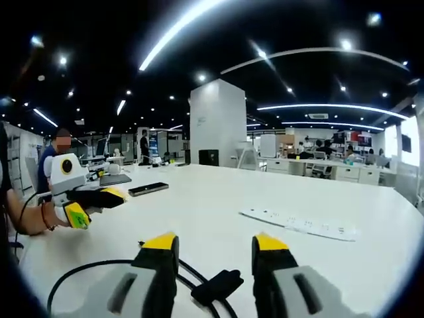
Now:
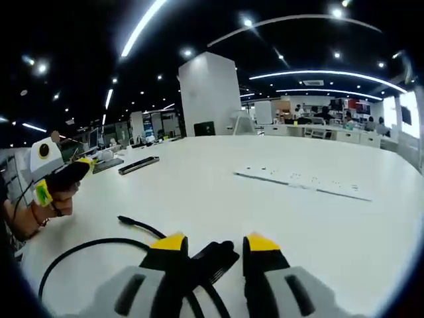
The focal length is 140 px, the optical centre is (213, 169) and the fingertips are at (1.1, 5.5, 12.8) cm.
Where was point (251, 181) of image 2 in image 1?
[253, 222]
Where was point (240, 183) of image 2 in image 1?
[244, 224]
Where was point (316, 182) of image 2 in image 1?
[308, 226]
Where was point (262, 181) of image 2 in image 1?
[263, 223]
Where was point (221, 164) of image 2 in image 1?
[227, 202]
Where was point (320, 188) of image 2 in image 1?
[310, 231]
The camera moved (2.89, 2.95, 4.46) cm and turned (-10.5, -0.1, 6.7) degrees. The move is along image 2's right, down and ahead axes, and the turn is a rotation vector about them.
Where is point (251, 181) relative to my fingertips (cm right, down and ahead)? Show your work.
Same point in image 1: (253, 222)
Lens distortion: small
Corrected for the turn = (253, 222) rotated by (10.5, 0.1, -6.7) degrees = (256, 190)
Disparity in y = 190 - 181 = 9 px, too small to triangulate
Depth by eye: about 26.0 cm
Right of the camera = (x - centre x) * depth / focal length = (251 - 213) * 26.0 / 140 = 7.1 cm
Down from the camera = (y - centre y) * depth / focal length = (181 - 169) * 26.0 / 140 = 2.2 cm
Offset = (right, down, depth) - fingertips = (7.1, 2.2, 26.0) - (1.1, 5.5, 12.8) = (6.0, -3.3, 13.2) cm
Is that point where the fingertips would close? no
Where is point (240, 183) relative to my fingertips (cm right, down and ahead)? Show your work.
Same point in image 1: (244, 224)
Lens distortion: small
Corrected for the turn = (244, 224) rotated by (10.5, 0.1, -6.7) degrees = (247, 192)
Disparity in y = 192 - 183 = 9 px, too small to triangulate
Depth by eye: about 25.6 cm
Right of the camera: about 5.1 cm
Down from the camera: about 2.7 cm
Offset = (right, down, depth) - fingertips = (5.1, 2.7, 25.6) - (1.1, 5.5, 12.8) = (4.0, -2.8, 12.8) cm
Is that point where the fingertips would close? no
